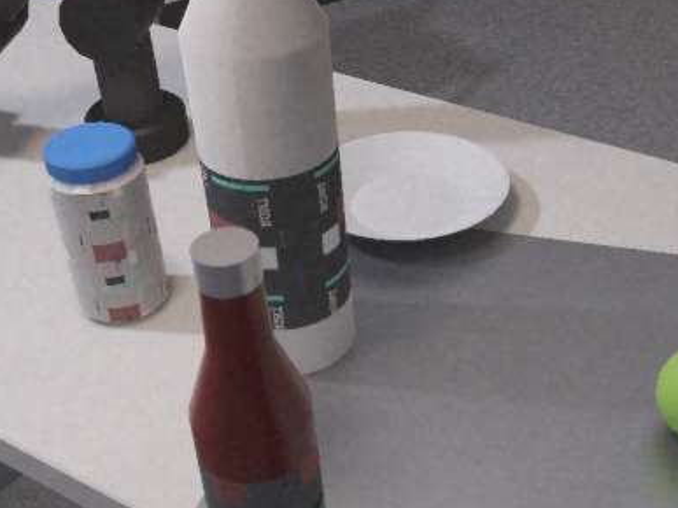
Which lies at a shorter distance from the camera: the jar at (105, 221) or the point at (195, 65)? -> The point at (195, 65)
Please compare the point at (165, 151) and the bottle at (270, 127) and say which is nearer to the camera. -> The bottle at (270, 127)
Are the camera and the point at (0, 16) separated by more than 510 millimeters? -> Yes
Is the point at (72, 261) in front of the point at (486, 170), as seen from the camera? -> Yes
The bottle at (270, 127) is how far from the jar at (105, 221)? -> 173 millimeters
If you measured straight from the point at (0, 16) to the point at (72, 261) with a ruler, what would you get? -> 247 millimeters
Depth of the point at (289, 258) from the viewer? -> 727 millimeters
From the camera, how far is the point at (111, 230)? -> 794 millimeters
